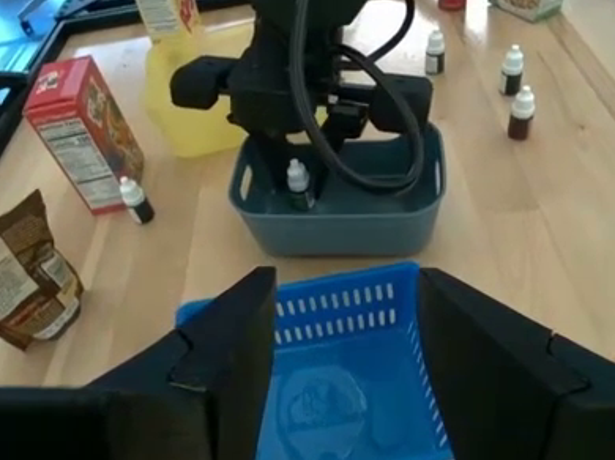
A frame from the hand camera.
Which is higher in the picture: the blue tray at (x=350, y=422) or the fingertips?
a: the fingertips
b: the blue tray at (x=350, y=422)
a: the fingertips
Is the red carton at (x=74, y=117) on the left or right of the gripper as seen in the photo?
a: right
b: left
b: left
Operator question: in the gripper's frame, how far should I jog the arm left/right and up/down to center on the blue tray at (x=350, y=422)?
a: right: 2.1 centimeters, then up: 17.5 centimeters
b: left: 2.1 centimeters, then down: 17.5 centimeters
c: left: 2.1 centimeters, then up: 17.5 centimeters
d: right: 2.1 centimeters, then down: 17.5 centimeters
d: right: 2.1 centimeters, then down: 17.5 centimeters
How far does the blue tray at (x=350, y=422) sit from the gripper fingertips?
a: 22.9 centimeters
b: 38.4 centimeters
a: 22.9 centimeters
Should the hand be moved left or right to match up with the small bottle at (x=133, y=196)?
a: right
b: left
b: left
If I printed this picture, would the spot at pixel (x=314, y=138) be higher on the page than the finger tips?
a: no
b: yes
b: yes
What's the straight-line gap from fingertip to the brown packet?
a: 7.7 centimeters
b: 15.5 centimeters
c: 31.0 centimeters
c: 31.0 centimeters
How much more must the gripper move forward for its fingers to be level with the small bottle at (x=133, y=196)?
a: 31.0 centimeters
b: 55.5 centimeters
a: 31.0 centimeters
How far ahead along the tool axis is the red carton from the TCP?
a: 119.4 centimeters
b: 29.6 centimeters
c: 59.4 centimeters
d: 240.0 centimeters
b: 29.6 centimeters
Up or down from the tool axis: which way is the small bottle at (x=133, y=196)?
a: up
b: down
b: down
